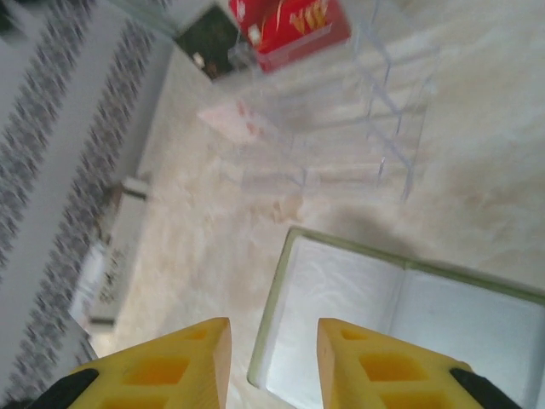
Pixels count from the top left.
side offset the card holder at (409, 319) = right by 3 inches
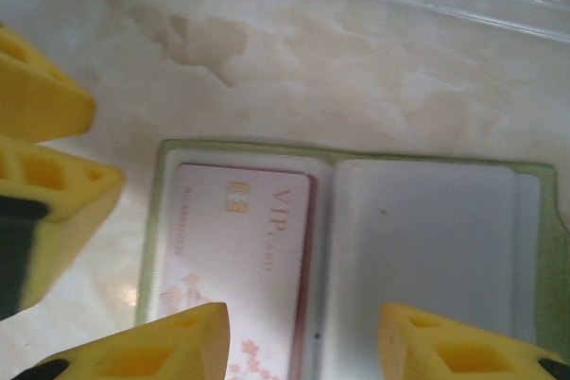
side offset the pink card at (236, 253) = left by 1 inch
